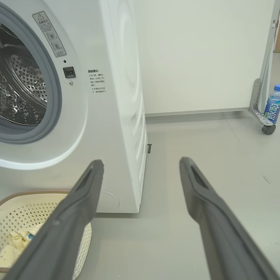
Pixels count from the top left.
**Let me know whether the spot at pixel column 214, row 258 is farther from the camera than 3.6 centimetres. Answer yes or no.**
yes

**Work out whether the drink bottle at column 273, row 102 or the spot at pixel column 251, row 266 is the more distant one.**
the drink bottle at column 273, row 102

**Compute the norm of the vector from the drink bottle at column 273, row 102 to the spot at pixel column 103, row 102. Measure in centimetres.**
93 centimetres

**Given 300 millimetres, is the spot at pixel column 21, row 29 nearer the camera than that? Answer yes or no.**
no

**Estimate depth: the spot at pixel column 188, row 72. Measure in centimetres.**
97 centimetres

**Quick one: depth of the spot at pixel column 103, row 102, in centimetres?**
41 centimetres

